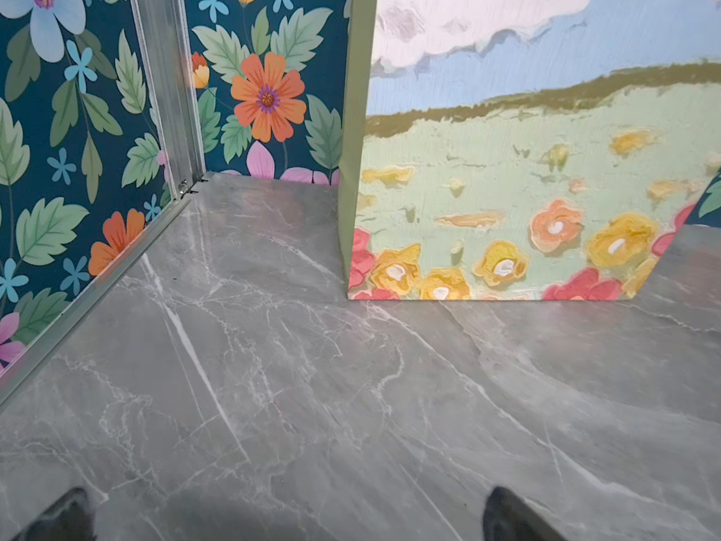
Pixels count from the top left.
Distance of the spot at pixel <570, 413> from the lens? Answer in mm. Roughly is fine. Number only. -> 245
i need the depth for the spot at pixel <333, 92>
Answer in mm. Roughly is fine. Number only. -> 429
Tell me how far into the scene the spot at pixel <520, 277> sits, measured from the camera. Answer in mm. Roughly is fine. Number only. -> 310
More than 500 millimetres between the camera and the spot at pixel <319, 300>? (yes/no) -> no
I need to know: is the spot at pixel <263, 246> over 200 millimetres from the camera? (yes/no) -> yes
So how far away from us is the spot at pixel <391, 364> in this picture? Answer in mm. Roughly is fine. Number only. -> 256
Could you estimate how far the spot at pixel <38, 73> is from the camera? Answer in mm. Roughly is fine. Number only. -> 278
